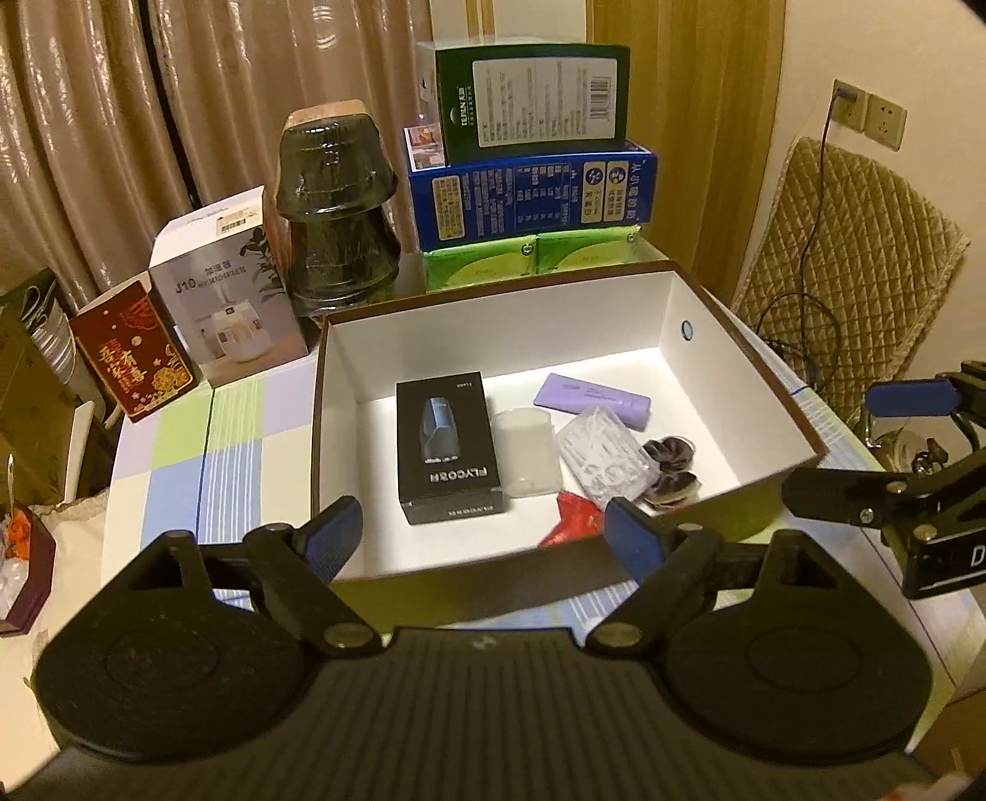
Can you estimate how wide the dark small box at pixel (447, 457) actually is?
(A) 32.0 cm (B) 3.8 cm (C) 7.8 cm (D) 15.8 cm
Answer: C
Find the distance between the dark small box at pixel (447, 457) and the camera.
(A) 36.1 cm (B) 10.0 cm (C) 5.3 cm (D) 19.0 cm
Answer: A
